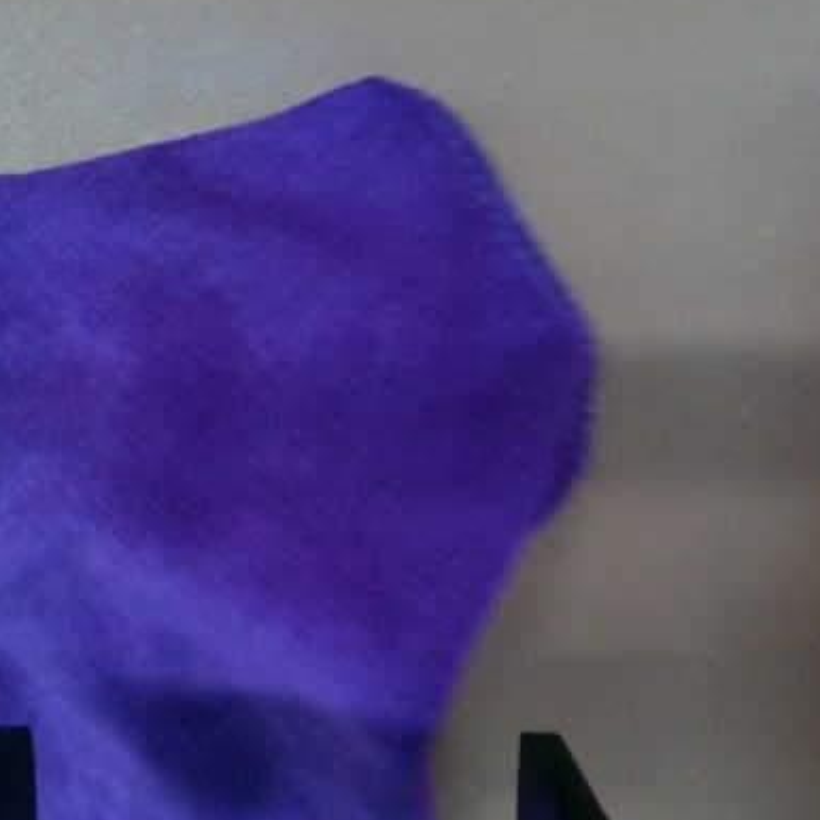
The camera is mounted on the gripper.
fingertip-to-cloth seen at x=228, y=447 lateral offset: 10 millimeters to the left
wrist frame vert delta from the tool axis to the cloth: 61 millimeters up
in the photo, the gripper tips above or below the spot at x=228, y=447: below
